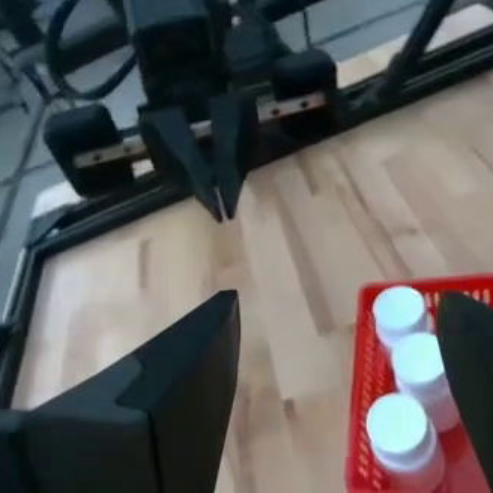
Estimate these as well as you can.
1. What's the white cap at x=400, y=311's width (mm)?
37 mm.
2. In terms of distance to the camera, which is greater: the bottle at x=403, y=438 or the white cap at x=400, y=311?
The white cap.
